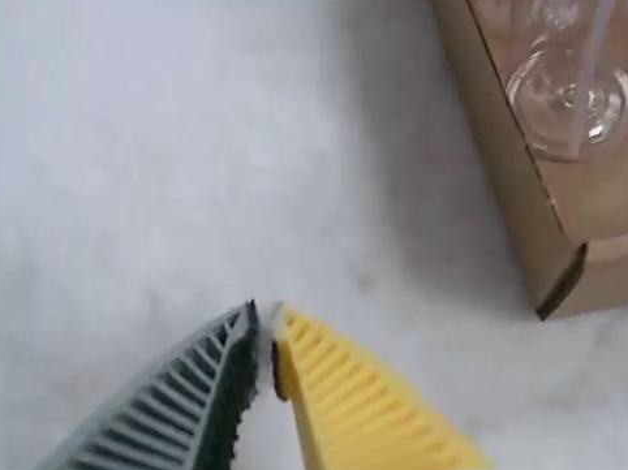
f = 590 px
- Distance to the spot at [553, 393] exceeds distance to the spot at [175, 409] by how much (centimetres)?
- approximately 6.0 centimeters
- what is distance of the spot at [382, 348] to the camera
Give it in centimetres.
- approximately 17.0 centimeters
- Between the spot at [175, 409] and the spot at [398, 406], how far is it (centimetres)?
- approximately 3.7 centimeters
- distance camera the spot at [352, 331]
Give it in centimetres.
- approximately 17.2 centimeters
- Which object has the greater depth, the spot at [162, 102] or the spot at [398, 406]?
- the spot at [162, 102]
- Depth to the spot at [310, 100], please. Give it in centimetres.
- approximately 20.5 centimeters
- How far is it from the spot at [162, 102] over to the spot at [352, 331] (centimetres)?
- approximately 11.2 centimeters
